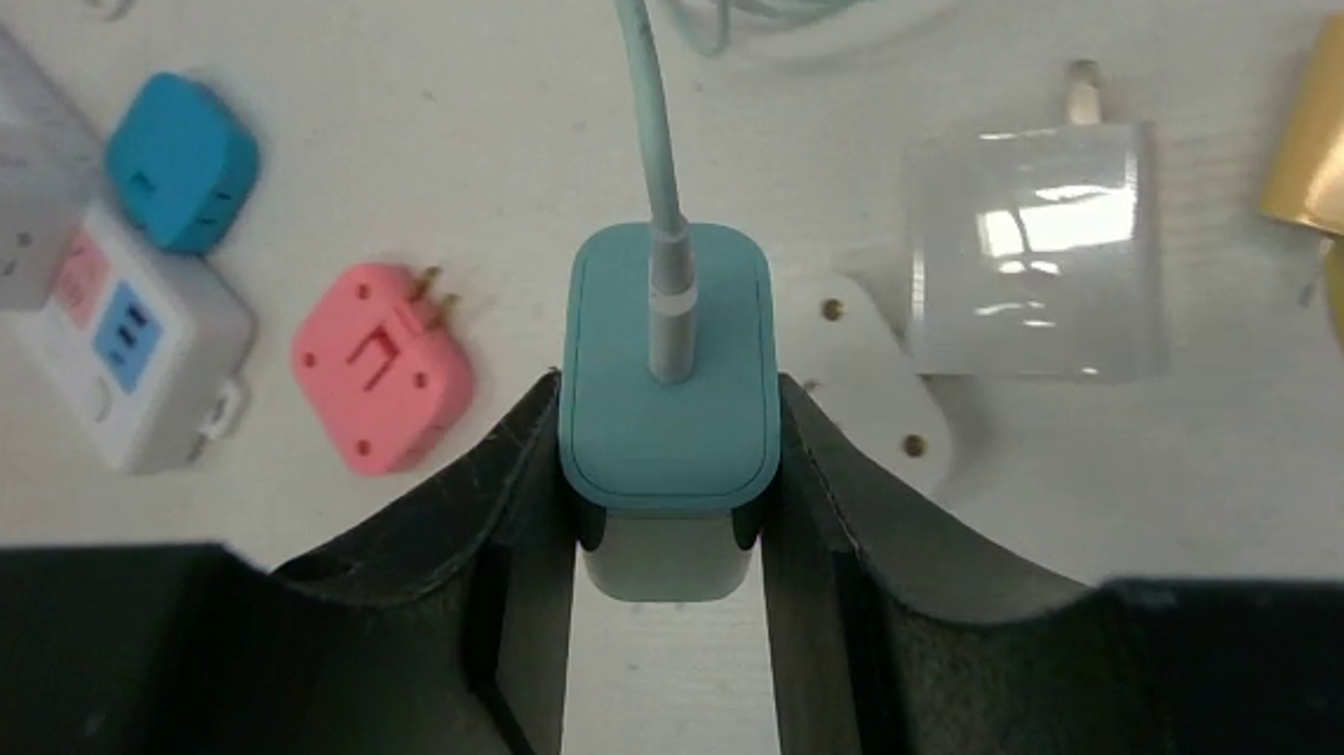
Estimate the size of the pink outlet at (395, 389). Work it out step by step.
True size ≈ 6.7 cm
Endpoints: (334, 285), (429, 448)
Apparent size = sqrt((429 - 334)^2 + (448 - 285)^2) = 189 px
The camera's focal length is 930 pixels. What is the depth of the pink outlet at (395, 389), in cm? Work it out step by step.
Depth = focal length * true size / apparent size = 930 * 6.7 / 189 = 33.0 cm
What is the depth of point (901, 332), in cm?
24.6
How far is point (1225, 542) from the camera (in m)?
0.210
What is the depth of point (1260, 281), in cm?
20.8
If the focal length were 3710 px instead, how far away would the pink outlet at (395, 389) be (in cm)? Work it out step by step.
Depth = focal length * true size / apparent size = 3710 * 6.7 / 189 = 131.5 cm
